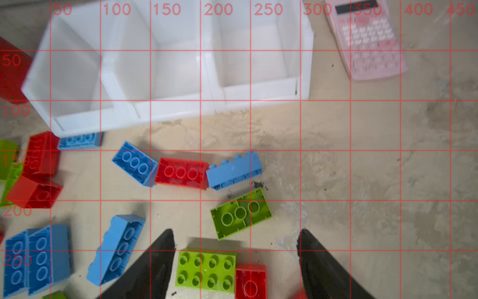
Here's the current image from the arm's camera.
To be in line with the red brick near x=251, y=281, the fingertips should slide 1.6 centimeters to the right.
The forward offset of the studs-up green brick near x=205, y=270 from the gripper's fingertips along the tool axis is 4.5 centimeters.
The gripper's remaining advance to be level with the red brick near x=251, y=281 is 3.4 centimeters.
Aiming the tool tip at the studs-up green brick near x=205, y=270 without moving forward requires 3.1 centimeters to the left and 10.5 centimeters down.
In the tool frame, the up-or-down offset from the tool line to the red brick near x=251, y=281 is 10.3 centimeters down.
